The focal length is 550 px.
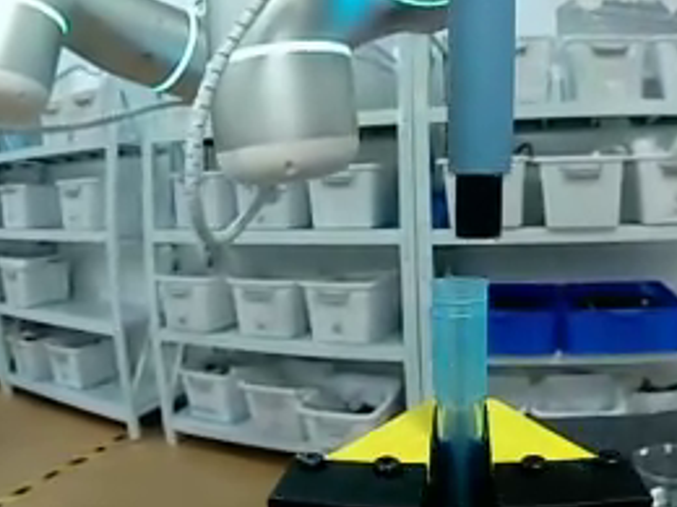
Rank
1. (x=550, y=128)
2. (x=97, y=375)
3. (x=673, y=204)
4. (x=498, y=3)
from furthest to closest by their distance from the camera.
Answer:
(x=97, y=375) > (x=550, y=128) > (x=673, y=204) > (x=498, y=3)

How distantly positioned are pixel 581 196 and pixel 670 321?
50.9 centimetres

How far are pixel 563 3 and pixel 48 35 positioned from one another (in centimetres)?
225.8

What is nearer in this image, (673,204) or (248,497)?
(673,204)

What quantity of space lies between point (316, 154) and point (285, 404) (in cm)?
187.9

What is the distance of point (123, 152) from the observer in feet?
8.30

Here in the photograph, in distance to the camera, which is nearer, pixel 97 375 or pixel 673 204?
pixel 673 204

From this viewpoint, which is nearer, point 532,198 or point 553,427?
point 553,427

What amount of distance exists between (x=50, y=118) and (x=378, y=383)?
2.07m

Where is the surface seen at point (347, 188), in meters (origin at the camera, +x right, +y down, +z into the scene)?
(0.031, -0.233, 1.976)

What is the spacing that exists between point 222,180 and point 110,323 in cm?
90.0

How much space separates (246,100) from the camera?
32.5 cm

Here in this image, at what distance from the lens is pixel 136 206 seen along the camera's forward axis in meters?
2.63

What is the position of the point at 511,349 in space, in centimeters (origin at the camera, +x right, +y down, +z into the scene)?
(55.7, 32.3, 172.5)

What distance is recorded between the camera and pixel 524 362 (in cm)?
173.4

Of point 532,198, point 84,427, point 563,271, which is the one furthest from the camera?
point 84,427

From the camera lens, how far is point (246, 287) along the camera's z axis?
214.5 centimetres

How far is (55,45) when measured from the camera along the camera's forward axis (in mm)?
438

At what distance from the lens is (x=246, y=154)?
0.33 m

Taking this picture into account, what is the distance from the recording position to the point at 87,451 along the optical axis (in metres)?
2.24

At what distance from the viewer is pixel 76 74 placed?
2.55 metres

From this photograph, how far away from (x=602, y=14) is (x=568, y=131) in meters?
0.59

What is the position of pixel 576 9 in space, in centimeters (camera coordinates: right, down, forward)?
(100.5, -107.3, 206.1)
